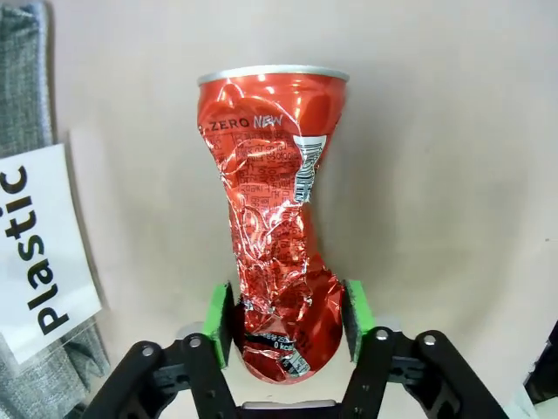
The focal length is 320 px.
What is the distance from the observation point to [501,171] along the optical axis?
0.417 ft

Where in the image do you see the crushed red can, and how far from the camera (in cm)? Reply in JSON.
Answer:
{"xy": [267, 191], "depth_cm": 10.0}

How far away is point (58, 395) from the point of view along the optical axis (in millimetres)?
149

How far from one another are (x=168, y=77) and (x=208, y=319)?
0.109m

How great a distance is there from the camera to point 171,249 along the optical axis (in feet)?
0.535

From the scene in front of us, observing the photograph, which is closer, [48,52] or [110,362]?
[48,52]

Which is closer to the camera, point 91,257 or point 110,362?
point 91,257

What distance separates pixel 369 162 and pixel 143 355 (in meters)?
0.118

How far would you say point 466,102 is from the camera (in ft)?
0.392

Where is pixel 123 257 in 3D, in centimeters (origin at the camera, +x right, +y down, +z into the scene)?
(-9.2, 2.4, 16.9)

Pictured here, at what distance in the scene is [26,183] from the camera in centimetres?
12.6

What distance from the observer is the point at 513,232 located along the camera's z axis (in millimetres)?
136

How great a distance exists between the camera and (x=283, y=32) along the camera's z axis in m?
0.120

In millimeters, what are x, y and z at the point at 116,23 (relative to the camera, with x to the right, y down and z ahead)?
(-83, -98, 124)

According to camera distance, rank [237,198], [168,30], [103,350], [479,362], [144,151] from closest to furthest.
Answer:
[237,198]
[168,30]
[144,151]
[479,362]
[103,350]

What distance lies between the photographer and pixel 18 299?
0.123 metres

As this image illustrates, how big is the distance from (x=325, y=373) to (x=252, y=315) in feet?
0.312

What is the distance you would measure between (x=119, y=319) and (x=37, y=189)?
0.335 feet
